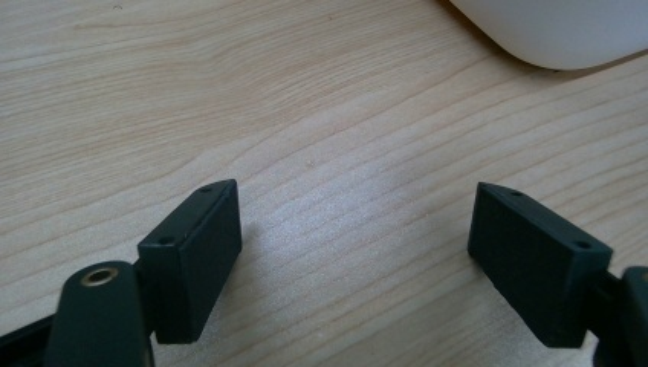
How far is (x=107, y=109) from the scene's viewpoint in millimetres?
130

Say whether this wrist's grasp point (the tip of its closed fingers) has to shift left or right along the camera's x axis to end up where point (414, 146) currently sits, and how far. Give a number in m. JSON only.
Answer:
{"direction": "right", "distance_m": 0.024}

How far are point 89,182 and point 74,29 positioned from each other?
0.087 meters

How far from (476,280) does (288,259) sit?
5.8 cm

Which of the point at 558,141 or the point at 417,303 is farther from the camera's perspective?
the point at 558,141

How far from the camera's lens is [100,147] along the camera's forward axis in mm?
122

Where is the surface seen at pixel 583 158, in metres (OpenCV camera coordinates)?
(0.096, -0.010, 0.123)

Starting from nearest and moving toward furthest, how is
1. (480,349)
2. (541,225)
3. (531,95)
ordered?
1. (541,225)
2. (480,349)
3. (531,95)

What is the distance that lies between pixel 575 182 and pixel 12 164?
7.92 inches

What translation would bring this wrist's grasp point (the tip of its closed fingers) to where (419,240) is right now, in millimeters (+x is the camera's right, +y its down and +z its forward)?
(21, 11, -7)

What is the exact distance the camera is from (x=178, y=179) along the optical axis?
0.116 meters

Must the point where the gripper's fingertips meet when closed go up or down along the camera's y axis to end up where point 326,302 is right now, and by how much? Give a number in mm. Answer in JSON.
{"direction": "down", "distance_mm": 27}

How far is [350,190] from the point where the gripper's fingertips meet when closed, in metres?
0.005

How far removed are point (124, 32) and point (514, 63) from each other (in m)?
0.177

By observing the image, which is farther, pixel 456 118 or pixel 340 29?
pixel 340 29

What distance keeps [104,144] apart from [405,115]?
11.5cm

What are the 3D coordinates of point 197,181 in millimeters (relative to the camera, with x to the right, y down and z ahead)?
(-44, -1, 116)

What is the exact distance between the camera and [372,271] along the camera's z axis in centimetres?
10.2

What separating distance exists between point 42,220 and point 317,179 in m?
0.091

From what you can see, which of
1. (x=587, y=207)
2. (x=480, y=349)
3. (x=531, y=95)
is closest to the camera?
(x=480, y=349)

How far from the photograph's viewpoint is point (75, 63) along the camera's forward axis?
14.2 centimetres

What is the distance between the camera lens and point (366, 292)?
0.099 m

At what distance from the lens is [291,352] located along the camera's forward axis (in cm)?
9.1

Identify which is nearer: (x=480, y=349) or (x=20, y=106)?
(x=480, y=349)

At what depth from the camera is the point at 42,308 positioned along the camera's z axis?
0.313 ft

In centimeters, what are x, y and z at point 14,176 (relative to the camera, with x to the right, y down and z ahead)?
(-10.9, -0.3, 11.5)

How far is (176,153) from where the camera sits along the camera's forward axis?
121mm
